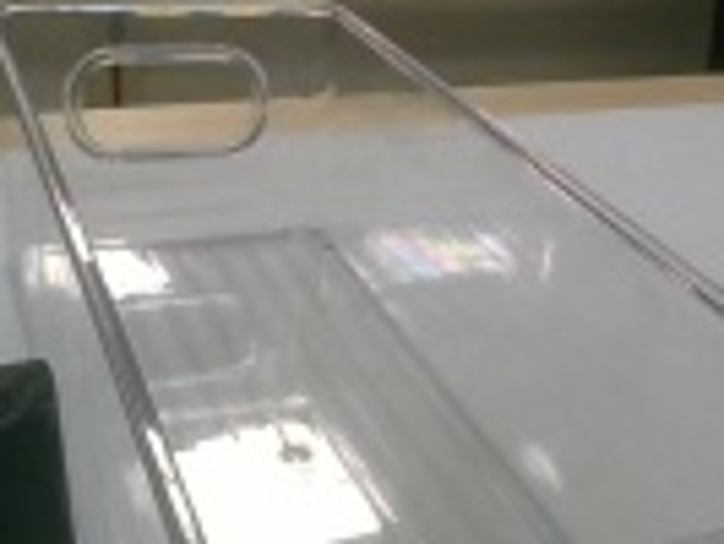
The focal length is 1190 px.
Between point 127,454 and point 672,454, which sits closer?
point 127,454

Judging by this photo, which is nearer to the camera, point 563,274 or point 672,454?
point 672,454

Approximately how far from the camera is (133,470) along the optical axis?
152 mm

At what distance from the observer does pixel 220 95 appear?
1.175 feet

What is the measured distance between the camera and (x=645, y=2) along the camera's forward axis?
6.309 ft

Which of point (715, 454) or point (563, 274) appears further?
point (563, 274)

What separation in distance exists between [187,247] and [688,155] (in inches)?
8.58

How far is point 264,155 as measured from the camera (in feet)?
1.215

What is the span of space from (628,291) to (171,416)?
0.124 metres

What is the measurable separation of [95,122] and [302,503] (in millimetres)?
148

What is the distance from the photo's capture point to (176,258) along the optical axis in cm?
36.0

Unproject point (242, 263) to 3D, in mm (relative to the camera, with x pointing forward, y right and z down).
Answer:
(359, -34, -2)

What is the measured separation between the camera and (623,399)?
219mm

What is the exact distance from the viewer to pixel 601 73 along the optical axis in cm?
194.3

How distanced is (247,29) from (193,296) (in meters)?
0.078

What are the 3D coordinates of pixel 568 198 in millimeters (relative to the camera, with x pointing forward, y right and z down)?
(230, 41, -14)

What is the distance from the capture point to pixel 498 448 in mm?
276
